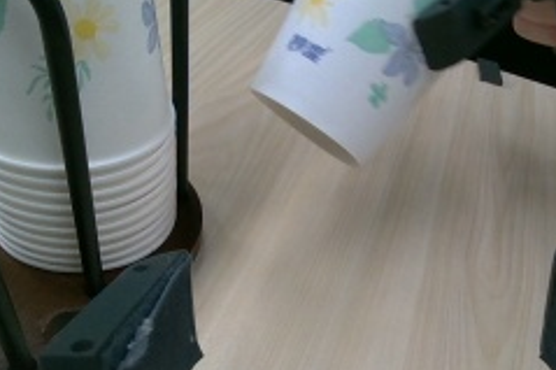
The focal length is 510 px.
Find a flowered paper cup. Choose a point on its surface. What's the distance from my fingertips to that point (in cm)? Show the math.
Where the fingertips would meet: pixel (364, 282), depth ≈ 11.4 cm
Flowered paper cup: pixel (343, 77), depth ≈ 17.2 cm
Forward = object depth - fingertip depth = 17.2 - 11.4 = 5.8 cm
Right of the fingertips ≈ -0.2 cm
Down from the fingertips ≈ -6.6 cm
Distance = √(forward² + right² + down²) = √(5.8² + (-0.2)² + (-6.6)²) = 8.8 cm
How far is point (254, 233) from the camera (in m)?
0.249
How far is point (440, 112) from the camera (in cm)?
38.7
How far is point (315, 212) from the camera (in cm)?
27.0
